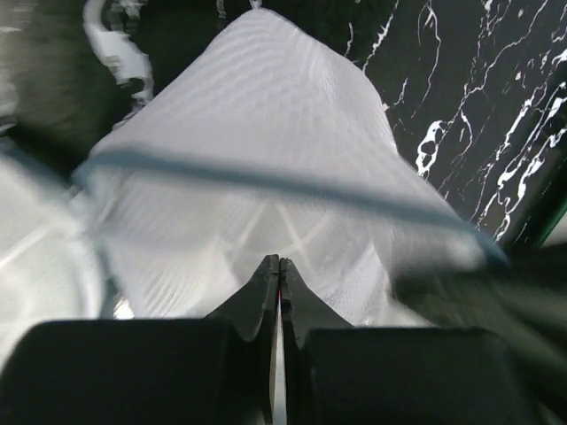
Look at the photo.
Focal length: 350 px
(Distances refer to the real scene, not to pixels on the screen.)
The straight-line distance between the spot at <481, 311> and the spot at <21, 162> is 18.7cm.
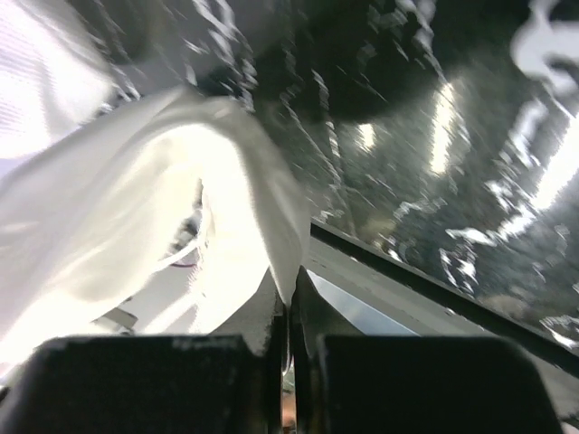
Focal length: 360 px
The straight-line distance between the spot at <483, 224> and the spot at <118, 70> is 28.4cm.
